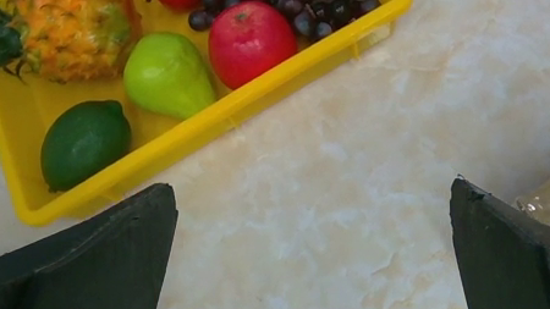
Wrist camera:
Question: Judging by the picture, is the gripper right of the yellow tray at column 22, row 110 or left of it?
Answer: right

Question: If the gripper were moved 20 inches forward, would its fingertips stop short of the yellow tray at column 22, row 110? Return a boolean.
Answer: false

